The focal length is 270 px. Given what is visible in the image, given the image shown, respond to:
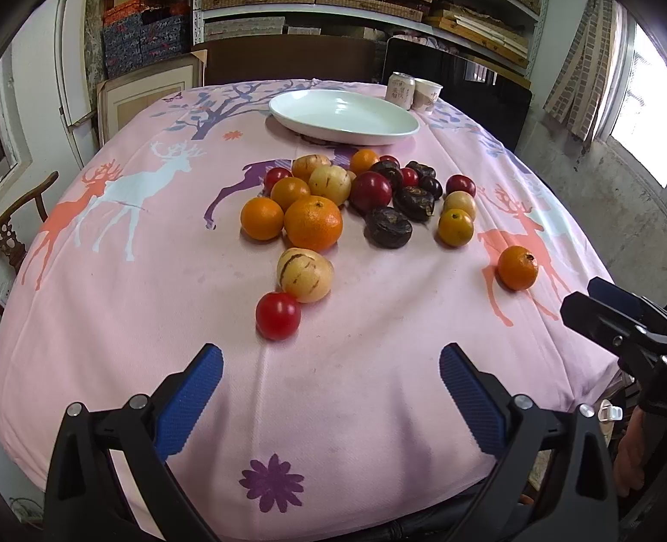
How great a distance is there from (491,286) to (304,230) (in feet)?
0.586

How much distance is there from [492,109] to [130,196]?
1.743 m

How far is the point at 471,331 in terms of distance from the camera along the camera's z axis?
185 millimetres

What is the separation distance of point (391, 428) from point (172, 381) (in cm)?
12.1

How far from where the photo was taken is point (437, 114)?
55.2 cm

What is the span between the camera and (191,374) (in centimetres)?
8.0

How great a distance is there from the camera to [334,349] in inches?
6.59

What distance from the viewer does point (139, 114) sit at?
423 mm

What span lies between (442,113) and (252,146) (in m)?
0.522

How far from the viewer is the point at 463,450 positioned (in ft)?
0.406

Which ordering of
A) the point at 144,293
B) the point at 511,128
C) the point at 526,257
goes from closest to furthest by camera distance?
the point at 144,293 → the point at 526,257 → the point at 511,128

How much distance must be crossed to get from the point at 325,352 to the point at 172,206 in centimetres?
21.9

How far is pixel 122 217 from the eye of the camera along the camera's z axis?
21.6 cm

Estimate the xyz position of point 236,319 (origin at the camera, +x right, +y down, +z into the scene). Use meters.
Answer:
(-0.068, 0.034, 0.173)

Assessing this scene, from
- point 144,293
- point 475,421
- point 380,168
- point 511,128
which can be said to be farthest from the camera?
point 511,128

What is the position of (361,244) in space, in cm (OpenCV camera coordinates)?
(2.5, -2.3, 23.4)

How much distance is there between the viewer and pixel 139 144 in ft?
1.035

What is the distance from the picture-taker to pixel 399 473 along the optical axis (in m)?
0.114

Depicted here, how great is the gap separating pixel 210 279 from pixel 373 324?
0.421 feet

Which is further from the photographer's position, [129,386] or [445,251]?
[445,251]

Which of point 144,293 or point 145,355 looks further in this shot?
point 144,293

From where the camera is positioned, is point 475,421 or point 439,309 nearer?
point 475,421

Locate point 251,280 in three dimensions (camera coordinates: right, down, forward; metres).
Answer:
(-0.063, 0.007, 0.196)
